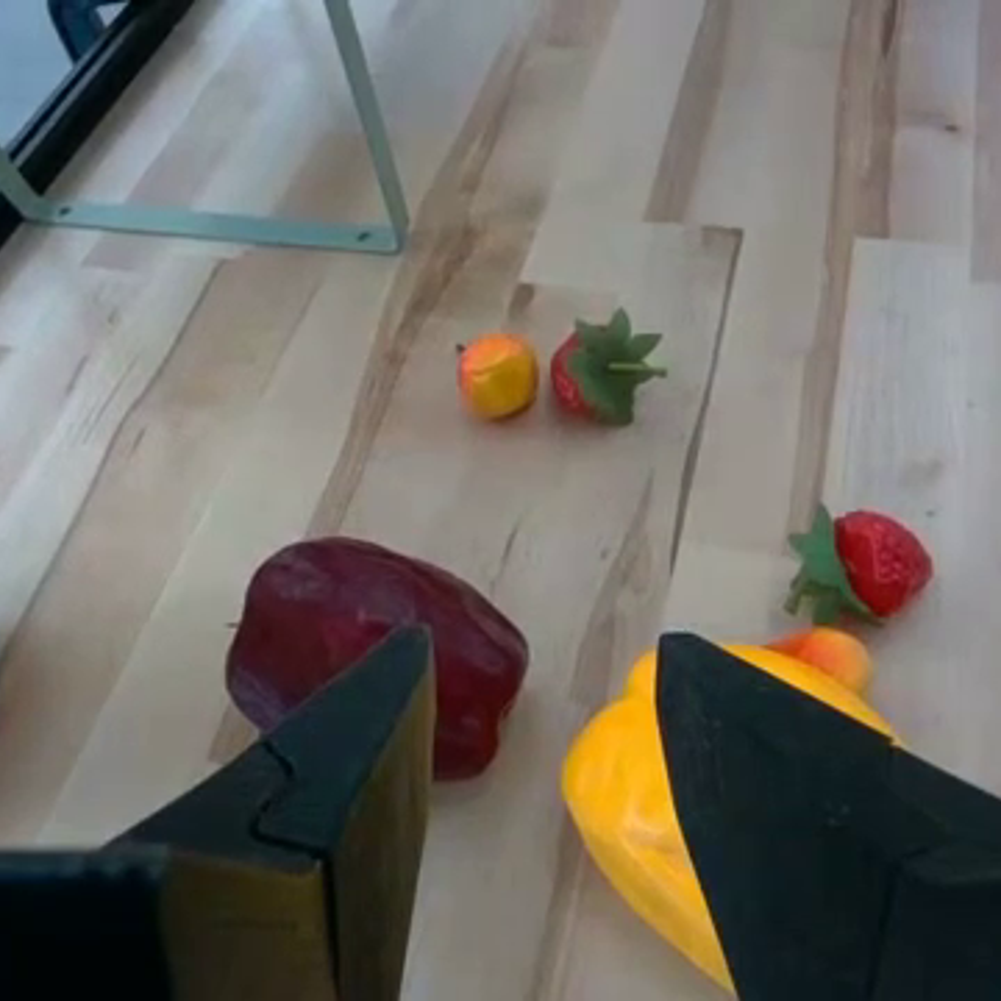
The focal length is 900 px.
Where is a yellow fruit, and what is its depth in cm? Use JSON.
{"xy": [496, 376], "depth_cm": 32.6}
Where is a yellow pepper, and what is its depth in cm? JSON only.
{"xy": [613, 777], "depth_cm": 20.8}
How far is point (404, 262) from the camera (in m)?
0.399
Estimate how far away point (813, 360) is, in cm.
33.3
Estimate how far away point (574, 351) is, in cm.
31.8
